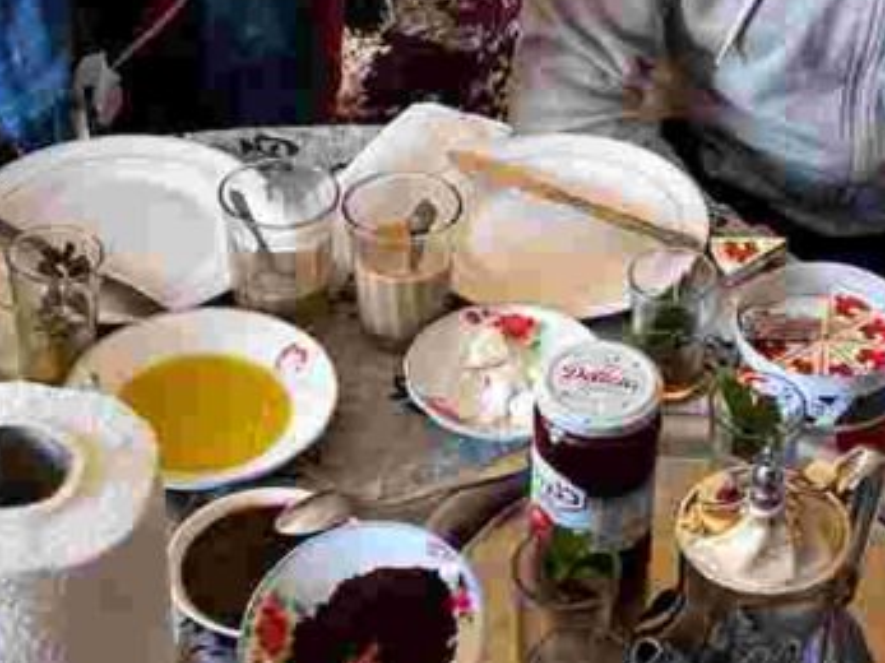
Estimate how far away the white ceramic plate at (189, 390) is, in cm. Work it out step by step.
Edge pixels: (71, 379), (338, 379)
Physical size ≈ 18.4 cm
Apparent size = 338 - 71 = 267 px
Focal length ≈ 1720 px
Distance = focal length · physical size / apparent size = 1720 · 18.4 / 267 = 118.5 cm
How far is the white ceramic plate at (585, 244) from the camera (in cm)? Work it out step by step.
Edge pixels: (463, 226), (711, 226)
Physical size ≈ 19.2 cm
Apparent size = 711 - 463 = 248 px
Distance = focal length · physical size / apparent size = 1720 · 19.2 / 248 = 133.2 cm
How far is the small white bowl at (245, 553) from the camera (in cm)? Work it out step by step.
Edge pixels: (289, 486), (199, 633)
Physical size ≈ 10.5 cm
Apparent size = √((289 - 199)² + (633 - 486)²) = 172 px
Distance = focal length · physical size / apparent size = 1720 · 10.5 / 172 = 105.0 cm
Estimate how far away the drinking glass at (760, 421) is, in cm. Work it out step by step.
Edge pixels: (709, 417), (810, 417)
Physical size ≈ 6.0 cm
Apparent size = 810 - 709 = 101 px
Distance = focal length · physical size / apparent size = 1720 · 6.0 / 101 = 102.2 cm
